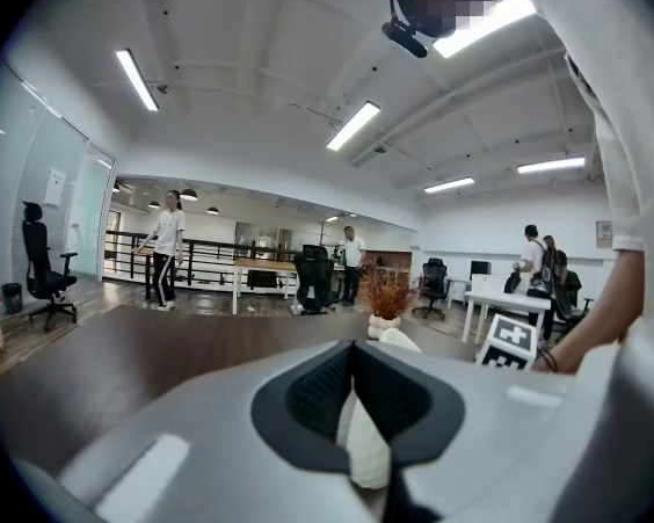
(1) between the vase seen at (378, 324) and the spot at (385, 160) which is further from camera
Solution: spot at (385, 160)
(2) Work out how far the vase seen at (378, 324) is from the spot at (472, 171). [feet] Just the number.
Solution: 15.0
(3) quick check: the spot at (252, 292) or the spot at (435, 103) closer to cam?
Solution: spot at (435, 103)
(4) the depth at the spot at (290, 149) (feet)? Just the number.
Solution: 11.1
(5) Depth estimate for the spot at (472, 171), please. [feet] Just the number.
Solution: 9.6
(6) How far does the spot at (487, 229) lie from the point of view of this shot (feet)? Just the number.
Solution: 10.8
